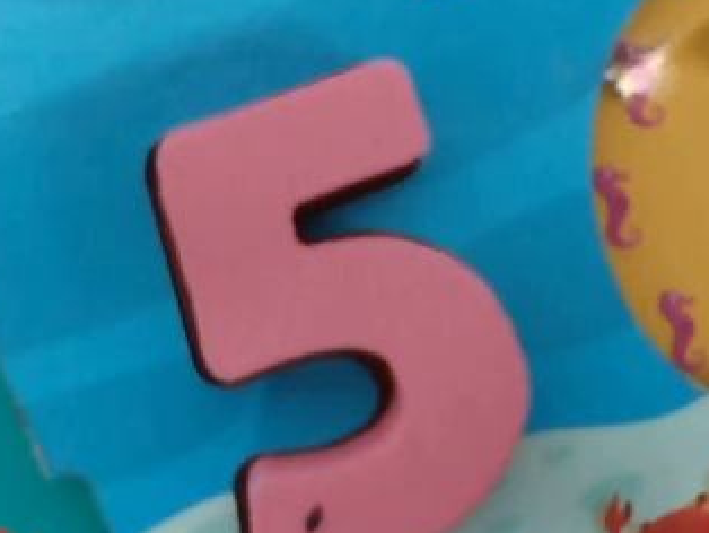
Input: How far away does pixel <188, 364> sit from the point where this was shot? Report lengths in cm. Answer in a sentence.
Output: Relative to the camera, pixel <188, 364> sits at a depth of 11.4 cm.
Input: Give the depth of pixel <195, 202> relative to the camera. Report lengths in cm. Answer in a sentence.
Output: Pixel <195, 202> is at a depth of 10.8 cm.
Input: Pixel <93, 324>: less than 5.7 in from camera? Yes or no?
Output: yes
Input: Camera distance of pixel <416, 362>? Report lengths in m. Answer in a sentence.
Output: Pixel <416, 362> is at a depth of 0.111 m.
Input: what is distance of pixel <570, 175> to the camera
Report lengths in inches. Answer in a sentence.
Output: In camera coordinates, pixel <570, 175> has a depth of 4.6 in.
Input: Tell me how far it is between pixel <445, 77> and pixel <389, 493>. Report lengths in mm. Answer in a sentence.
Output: As the crow flies, pixel <445, 77> to pixel <389, 493> is 35 mm.
